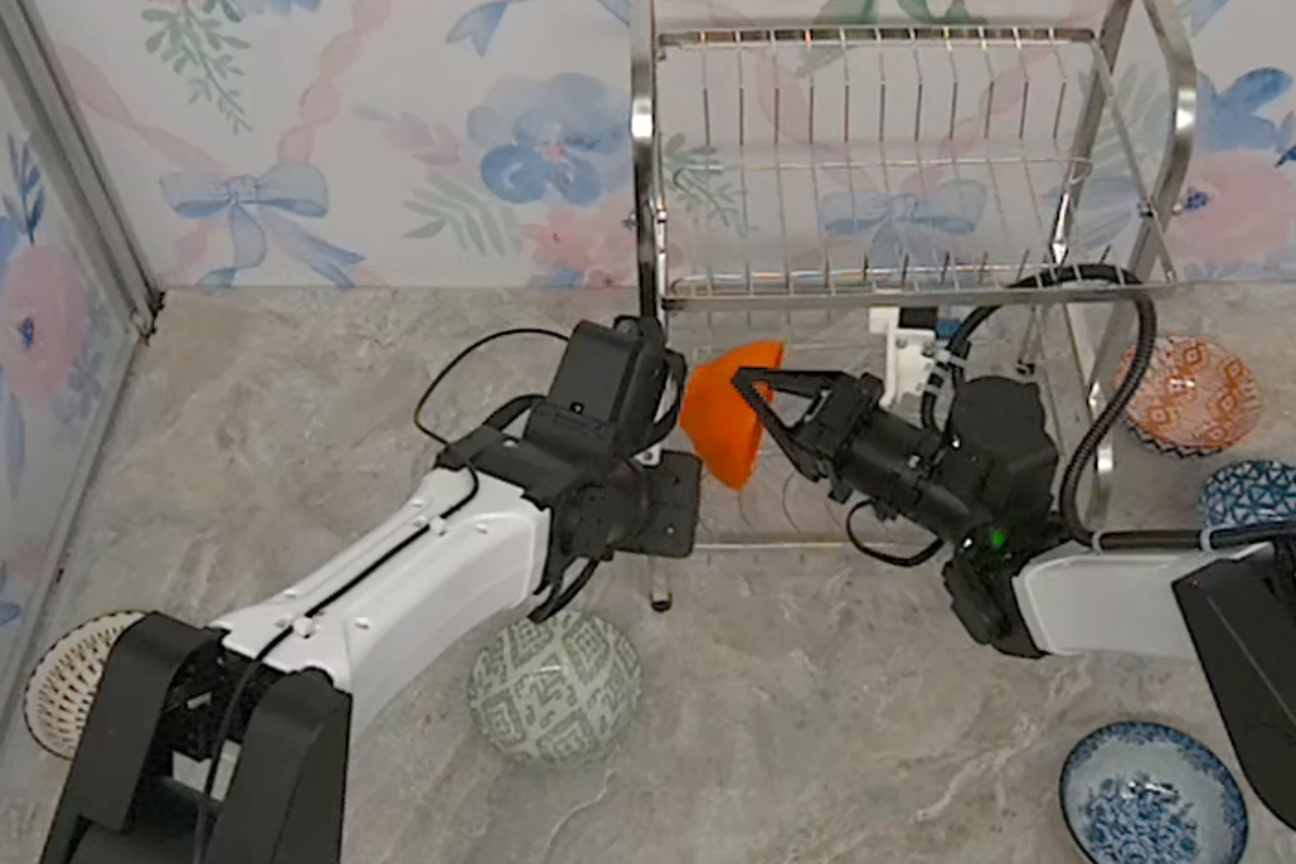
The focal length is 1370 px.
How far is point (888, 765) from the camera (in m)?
0.947
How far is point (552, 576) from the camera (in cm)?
67.8
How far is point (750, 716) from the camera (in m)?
0.973
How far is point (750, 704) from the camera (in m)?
0.979
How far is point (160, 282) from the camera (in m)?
1.248
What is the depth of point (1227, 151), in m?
1.140
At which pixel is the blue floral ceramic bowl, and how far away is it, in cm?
(1149, 807), 91.5 cm
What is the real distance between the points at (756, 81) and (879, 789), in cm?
56.1
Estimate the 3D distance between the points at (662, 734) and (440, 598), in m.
0.412
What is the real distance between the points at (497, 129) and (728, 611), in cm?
44.0
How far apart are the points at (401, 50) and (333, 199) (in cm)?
17.5
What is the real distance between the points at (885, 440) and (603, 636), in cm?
24.4
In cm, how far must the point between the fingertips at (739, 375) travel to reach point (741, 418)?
3.2
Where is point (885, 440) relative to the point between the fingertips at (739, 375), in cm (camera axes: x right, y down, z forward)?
9.3, 4.4, -6.2
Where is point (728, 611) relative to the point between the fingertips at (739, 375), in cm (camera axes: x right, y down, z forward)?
-0.7, 17.2, 7.7
